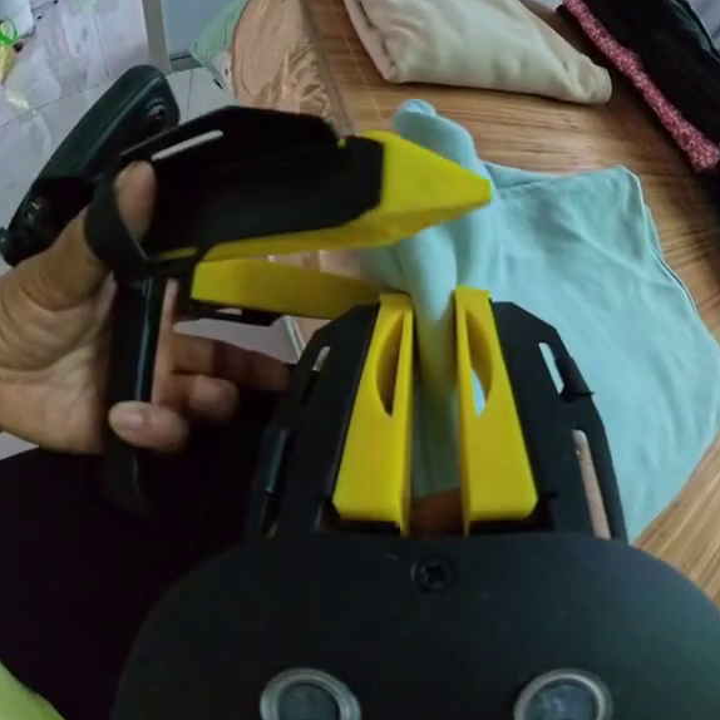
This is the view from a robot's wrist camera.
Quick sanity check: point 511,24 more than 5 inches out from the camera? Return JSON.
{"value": true}
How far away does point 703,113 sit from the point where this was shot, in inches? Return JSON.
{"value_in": 10.8}
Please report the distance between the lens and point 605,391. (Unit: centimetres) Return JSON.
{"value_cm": 17.8}
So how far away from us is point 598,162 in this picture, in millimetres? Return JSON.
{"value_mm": 298}
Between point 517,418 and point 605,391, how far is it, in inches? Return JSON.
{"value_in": 6.1}
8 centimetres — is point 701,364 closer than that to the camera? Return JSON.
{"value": false}
